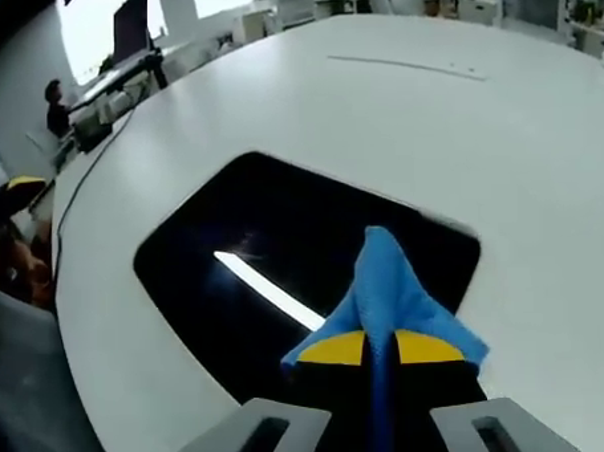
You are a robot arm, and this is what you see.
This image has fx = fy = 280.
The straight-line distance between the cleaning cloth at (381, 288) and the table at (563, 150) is 9.6 inches.
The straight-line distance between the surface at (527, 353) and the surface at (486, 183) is 5.2 inches.
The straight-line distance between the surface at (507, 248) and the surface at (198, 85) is 24.8 inches.
